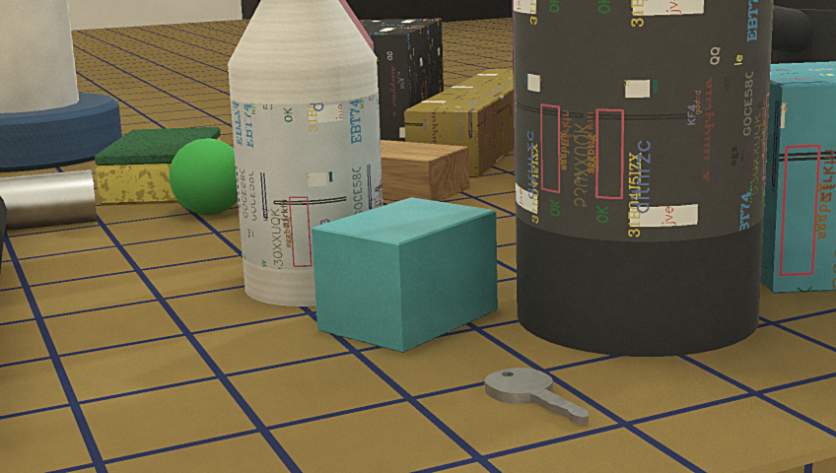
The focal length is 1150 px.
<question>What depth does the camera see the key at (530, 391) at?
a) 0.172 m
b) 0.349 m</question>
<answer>b</answer>
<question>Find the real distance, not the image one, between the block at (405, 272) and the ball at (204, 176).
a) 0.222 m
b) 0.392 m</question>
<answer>a</answer>
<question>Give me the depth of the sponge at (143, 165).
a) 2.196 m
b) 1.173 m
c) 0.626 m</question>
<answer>c</answer>
